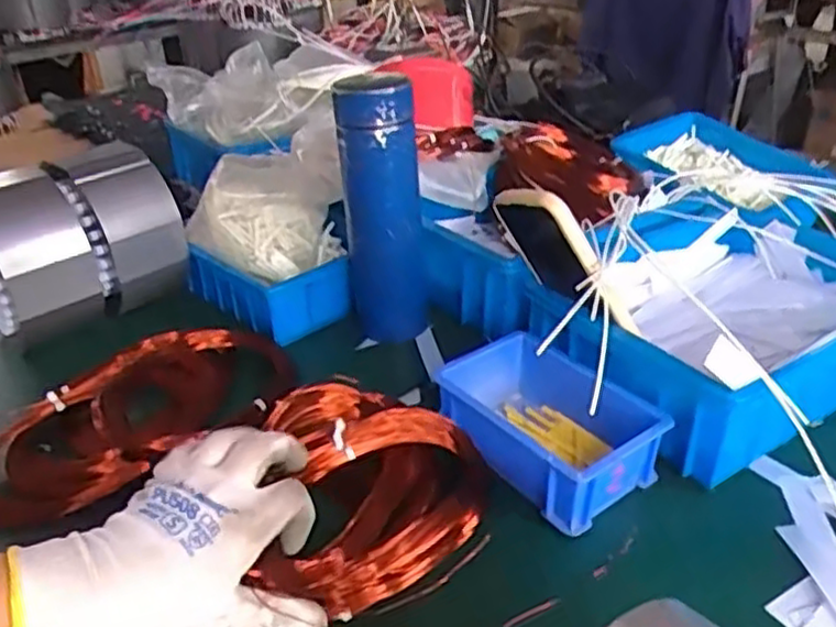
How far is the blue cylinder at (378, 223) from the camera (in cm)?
64.2
